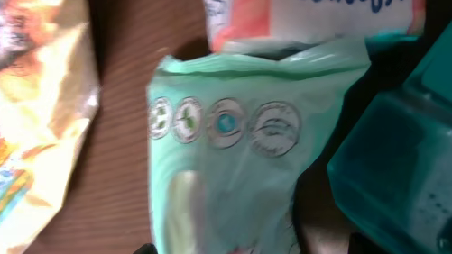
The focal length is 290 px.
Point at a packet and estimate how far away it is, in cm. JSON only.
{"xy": [259, 25], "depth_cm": 7.0}
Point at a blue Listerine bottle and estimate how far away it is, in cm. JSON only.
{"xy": [433, 165], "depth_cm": 8.0}
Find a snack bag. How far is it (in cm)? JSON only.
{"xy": [244, 109], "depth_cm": 7.7}
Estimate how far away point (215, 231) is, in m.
0.083
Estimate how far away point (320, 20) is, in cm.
6.7
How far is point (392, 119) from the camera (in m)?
0.084
